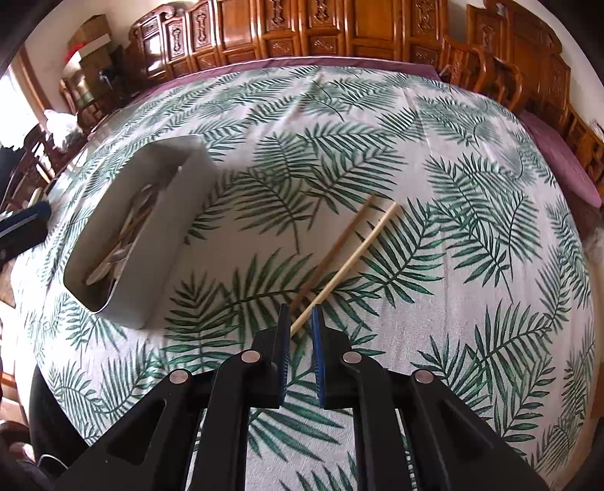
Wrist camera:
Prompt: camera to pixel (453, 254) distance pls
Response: Somewhere near 6.8 inches.

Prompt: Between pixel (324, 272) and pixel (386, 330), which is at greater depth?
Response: Pixel (324, 272) is further.

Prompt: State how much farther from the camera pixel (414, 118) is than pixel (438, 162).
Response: Pixel (414, 118) is farther by 1.9 inches.

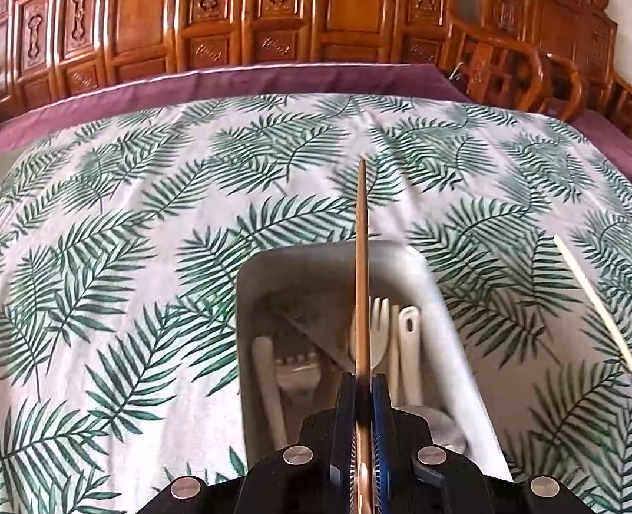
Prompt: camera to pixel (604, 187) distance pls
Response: Somewhere near 17.4 inches.

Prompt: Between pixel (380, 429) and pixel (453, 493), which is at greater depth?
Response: Pixel (380, 429) is further.

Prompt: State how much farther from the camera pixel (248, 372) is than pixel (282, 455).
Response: Pixel (248, 372) is farther by 4.9 inches.

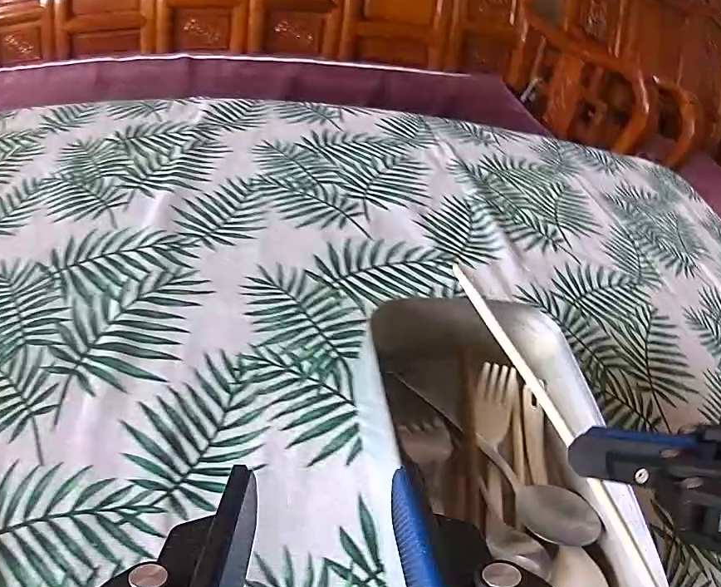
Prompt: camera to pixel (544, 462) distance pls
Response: Somewhere near 10.9 inches.

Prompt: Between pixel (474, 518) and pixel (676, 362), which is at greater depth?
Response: Pixel (676, 362) is further.

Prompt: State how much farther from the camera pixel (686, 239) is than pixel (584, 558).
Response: Pixel (686, 239) is farther by 14.0 inches.

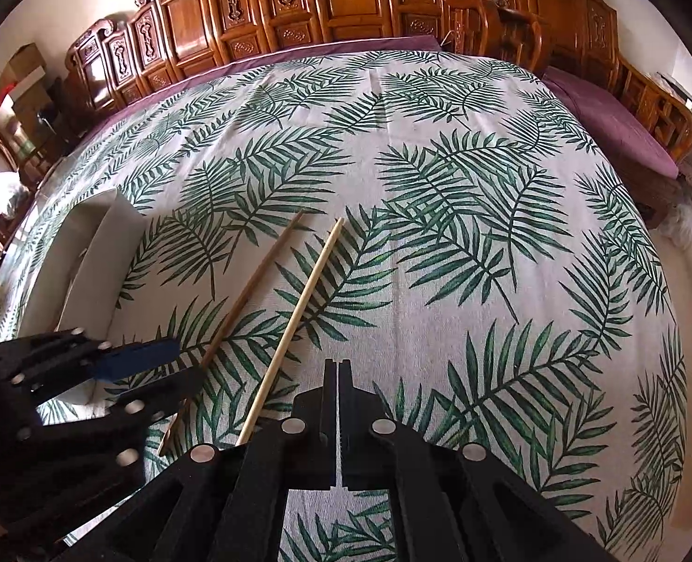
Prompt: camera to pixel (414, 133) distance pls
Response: Somewhere near 10.1 inches.

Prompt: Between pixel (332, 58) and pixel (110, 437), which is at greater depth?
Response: Pixel (332, 58) is further.

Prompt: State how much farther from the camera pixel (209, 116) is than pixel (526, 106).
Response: Pixel (209, 116) is farther by 2.6 inches.

